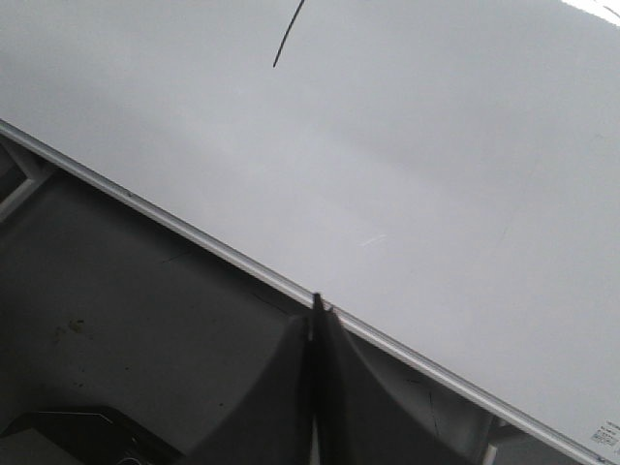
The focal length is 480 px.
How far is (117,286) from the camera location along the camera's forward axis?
1226 millimetres

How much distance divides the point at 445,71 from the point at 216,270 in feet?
3.29

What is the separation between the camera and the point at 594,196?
34.4cm

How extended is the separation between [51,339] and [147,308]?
224 millimetres

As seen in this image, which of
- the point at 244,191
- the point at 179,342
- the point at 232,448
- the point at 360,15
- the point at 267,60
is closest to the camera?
the point at 232,448

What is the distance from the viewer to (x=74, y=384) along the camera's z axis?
1.10m

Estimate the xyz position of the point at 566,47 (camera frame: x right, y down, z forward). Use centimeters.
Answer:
(17.0, -11.4, 31.5)

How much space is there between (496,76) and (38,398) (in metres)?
1.15

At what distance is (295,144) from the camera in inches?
16.74

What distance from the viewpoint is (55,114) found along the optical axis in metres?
0.52

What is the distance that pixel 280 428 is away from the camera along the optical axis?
0.07m

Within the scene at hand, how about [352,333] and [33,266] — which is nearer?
[352,333]

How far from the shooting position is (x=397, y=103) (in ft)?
1.23

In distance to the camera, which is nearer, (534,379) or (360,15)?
(360,15)

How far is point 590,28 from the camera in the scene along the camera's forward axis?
30.6cm

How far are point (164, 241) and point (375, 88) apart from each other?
1031mm

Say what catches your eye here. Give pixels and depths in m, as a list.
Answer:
- dark floor (117, 321): 1.181 m

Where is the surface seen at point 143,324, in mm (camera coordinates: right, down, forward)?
(-402, 253, 1182)
